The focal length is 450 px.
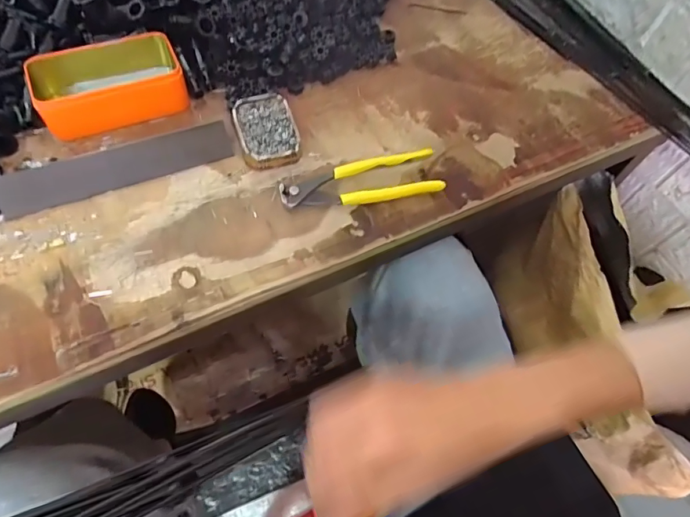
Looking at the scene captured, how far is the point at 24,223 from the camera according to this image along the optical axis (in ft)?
1.369

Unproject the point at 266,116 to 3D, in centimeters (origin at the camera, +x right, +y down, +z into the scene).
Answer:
(-8.5, -15.4, 48.8)

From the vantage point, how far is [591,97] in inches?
21.36

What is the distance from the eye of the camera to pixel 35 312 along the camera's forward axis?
0.377 metres

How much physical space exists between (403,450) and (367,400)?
0.038m

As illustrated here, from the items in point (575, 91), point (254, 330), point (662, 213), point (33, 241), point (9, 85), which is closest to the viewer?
point (33, 241)

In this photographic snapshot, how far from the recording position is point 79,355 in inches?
14.33

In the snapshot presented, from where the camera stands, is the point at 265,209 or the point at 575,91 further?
the point at 575,91

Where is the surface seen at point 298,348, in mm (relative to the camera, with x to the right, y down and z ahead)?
(-114, 223, 1115)

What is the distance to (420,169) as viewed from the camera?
1.578 ft

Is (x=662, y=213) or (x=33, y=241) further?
(x=662, y=213)

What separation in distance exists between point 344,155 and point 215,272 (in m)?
0.190

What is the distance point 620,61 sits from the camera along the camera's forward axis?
567 mm

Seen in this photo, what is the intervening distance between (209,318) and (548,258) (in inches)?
17.28

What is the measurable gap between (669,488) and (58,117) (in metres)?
0.770

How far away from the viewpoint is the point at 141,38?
485 millimetres

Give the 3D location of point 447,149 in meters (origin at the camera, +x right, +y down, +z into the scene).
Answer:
(0.115, -0.123, 0.507)

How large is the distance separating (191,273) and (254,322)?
74.6 cm

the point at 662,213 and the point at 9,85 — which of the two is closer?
the point at 9,85

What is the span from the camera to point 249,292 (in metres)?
0.406

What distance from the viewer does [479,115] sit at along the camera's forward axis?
0.527m

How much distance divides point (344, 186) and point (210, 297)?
17.4 centimetres

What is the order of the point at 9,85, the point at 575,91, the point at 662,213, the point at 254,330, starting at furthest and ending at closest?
the point at 254,330, the point at 662,213, the point at 575,91, the point at 9,85
